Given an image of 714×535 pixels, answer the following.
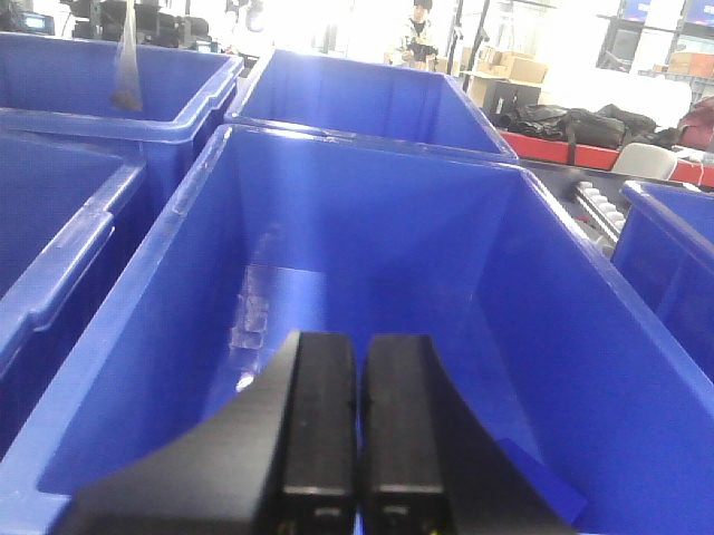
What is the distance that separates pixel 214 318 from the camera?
1.826 ft

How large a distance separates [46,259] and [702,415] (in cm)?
39.5

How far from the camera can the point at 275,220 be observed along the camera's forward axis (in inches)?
25.34

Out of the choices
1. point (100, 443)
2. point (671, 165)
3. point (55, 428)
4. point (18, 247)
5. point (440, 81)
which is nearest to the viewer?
point (55, 428)

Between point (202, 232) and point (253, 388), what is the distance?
0.393 m

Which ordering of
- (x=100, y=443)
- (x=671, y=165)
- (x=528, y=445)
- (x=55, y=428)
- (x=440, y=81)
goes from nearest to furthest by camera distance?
(x=55, y=428)
(x=100, y=443)
(x=528, y=445)
(x=440, y=81)
(x=671, y=165)

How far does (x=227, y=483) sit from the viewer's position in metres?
0.066

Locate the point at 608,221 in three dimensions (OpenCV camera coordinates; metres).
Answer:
(0.463, -0.038, 0.964)

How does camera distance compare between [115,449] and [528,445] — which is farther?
[528,445]

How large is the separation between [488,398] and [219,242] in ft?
0.990

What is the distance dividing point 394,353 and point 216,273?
469 mm

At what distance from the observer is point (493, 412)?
0.509 m

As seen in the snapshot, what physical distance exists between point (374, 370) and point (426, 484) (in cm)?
2.9

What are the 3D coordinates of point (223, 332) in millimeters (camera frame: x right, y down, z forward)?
(-118, 89, 549)

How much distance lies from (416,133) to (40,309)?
85.3 cm

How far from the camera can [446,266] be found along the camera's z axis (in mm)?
671

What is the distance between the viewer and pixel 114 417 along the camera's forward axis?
29.4 cm

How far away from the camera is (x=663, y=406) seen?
342 millimetres

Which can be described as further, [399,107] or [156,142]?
[399,107]

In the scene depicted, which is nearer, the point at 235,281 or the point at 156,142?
the point at 156,142

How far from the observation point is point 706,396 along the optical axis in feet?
1.042

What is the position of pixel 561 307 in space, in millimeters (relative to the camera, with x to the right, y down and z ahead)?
(189, 55, 479)

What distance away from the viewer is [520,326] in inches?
21.63
